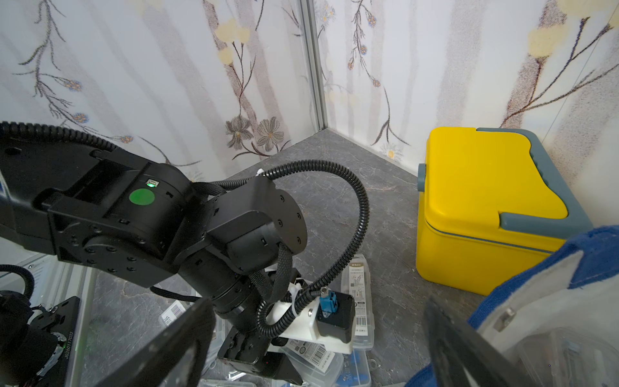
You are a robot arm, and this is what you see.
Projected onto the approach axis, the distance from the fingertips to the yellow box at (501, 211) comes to 16.0 centimeters.
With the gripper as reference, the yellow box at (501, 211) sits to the right.
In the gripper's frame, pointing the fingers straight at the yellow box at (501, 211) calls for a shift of 22.3 centimeters to the right and 5.2 centimeters down.
